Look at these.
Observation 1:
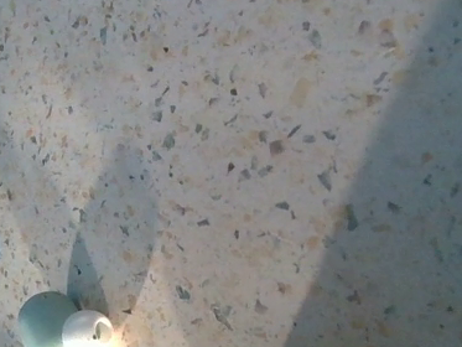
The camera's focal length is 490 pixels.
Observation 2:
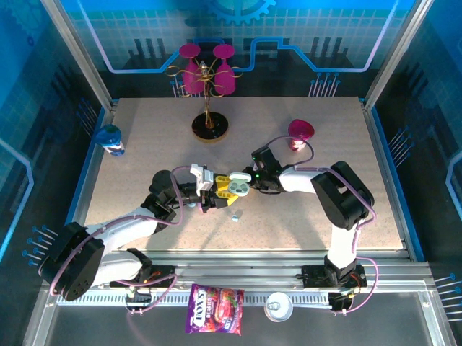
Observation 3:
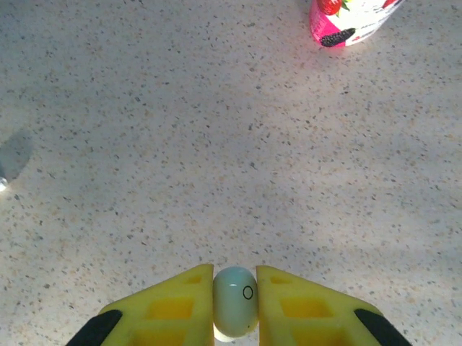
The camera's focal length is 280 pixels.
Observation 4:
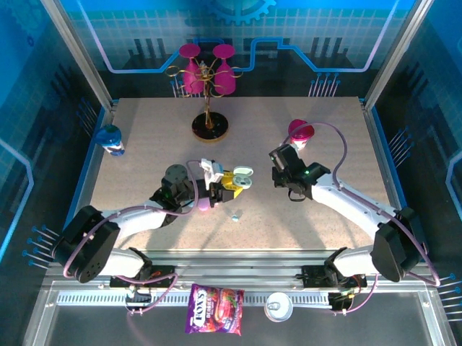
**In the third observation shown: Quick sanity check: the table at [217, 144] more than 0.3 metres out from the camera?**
nope

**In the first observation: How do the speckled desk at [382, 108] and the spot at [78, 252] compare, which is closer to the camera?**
the speckled desk at [382, 108]

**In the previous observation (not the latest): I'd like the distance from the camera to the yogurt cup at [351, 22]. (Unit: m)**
0.207 metres

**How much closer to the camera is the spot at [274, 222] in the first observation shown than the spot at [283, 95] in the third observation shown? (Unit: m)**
0.142 metres

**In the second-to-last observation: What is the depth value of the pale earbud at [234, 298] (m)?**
0.084 metres

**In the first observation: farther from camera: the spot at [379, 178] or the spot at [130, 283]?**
the spot at [130, 283]

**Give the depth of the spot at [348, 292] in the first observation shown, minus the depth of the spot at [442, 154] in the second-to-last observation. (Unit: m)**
-0.142 metres

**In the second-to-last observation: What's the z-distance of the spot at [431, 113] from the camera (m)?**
0.236 metres

